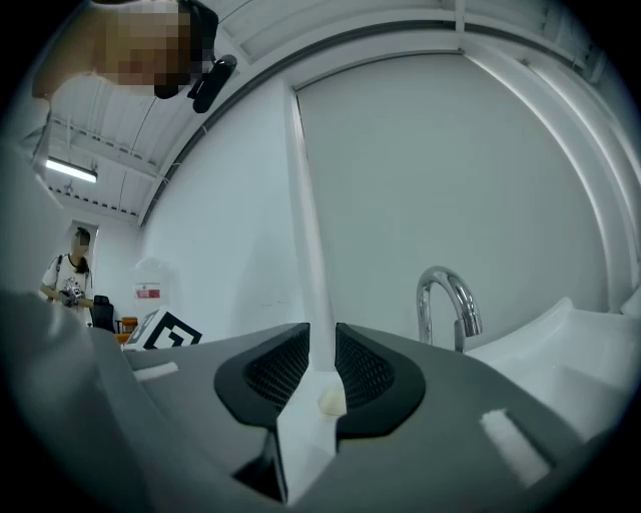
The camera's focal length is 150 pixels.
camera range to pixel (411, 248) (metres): 0.430
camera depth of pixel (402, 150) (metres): 0.483
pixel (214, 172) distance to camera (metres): 0.739
